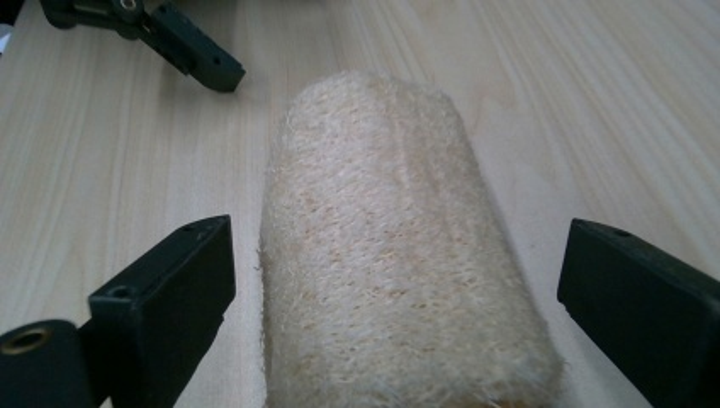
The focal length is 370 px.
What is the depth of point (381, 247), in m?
0.071
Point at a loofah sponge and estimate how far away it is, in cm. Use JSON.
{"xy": [399, 255], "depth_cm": 7.0}
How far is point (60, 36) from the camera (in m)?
0.223
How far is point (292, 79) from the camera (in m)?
0.182
